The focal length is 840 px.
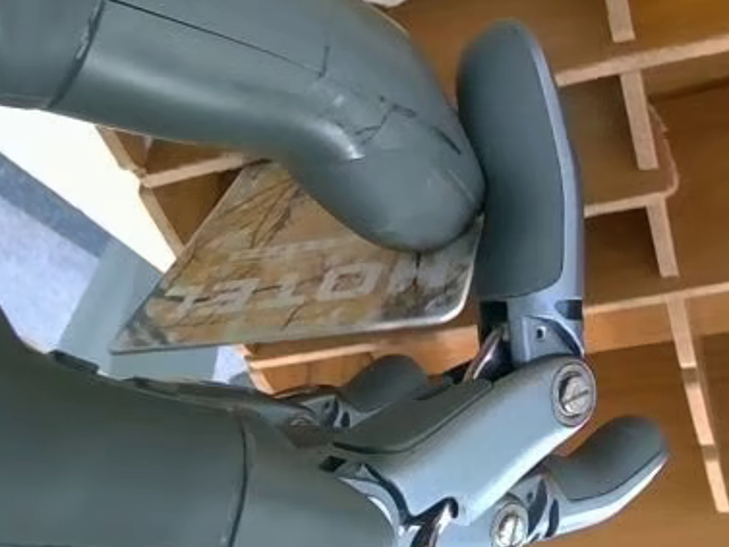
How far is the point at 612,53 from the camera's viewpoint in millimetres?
138

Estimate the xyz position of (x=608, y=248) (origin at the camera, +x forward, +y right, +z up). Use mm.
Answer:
(175, 53, 5)

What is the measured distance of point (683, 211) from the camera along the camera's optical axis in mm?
171

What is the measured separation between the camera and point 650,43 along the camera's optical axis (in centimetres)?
13.5

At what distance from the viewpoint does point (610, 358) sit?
9.53 inches

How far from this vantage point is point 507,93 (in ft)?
0.403

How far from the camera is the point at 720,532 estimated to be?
0.686 feet

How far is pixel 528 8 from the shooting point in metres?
0.150

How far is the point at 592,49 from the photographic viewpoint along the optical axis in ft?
0.459

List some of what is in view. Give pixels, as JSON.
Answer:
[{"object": "room key card", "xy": [296, 285]}]

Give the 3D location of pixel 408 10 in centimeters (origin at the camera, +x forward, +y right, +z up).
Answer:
(16.4, 0.9, 5.2)
